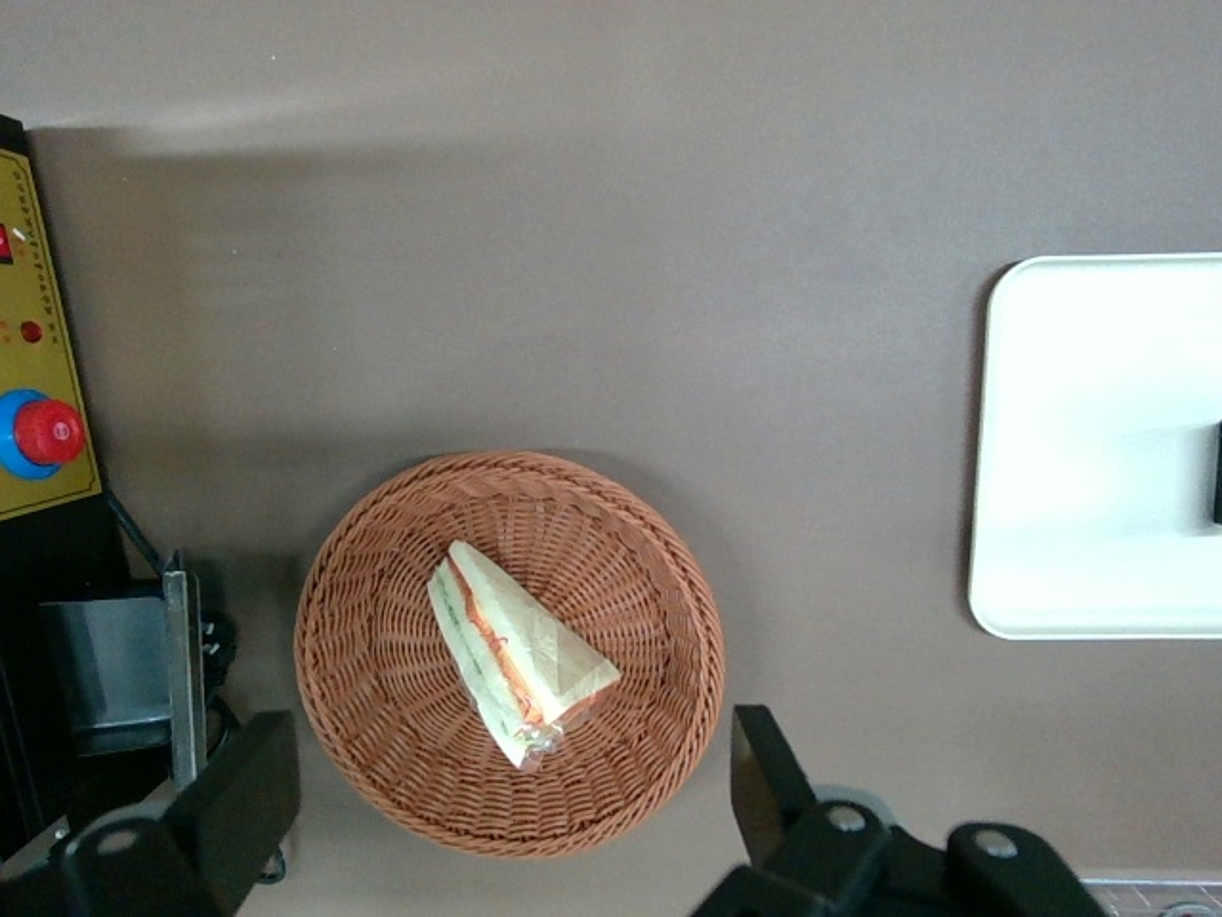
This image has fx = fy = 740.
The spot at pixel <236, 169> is 0cm above the table.
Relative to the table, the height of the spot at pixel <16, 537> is 9cm.
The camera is 52cm above the table.
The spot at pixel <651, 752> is 3cm above the table.
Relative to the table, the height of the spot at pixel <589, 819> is 5cm.
